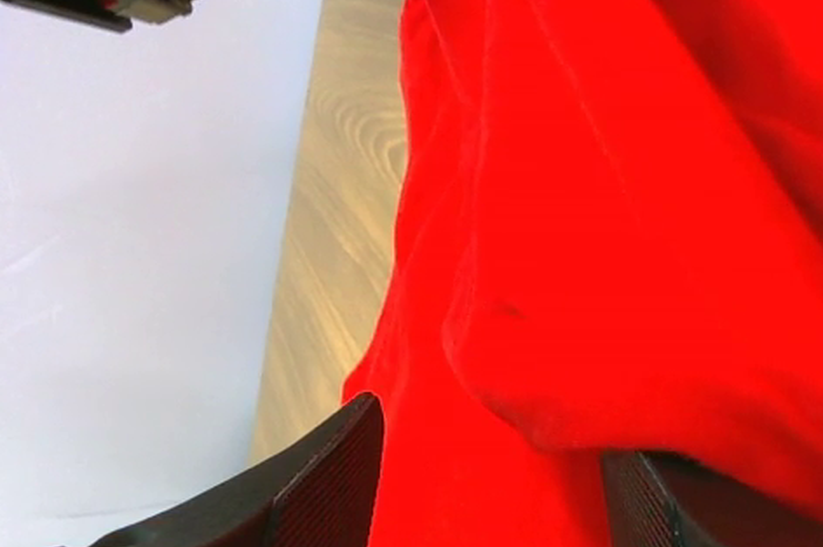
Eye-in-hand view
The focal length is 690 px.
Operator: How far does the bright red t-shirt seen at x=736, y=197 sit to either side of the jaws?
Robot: 4 centimetres right, approximately.
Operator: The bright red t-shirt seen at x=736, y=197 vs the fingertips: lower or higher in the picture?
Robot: In the picture, the bright red t-shirt seen at x=736, y=197 appears higher than the fingertips.
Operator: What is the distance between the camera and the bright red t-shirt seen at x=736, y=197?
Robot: Somewhere near 11 centimetres.
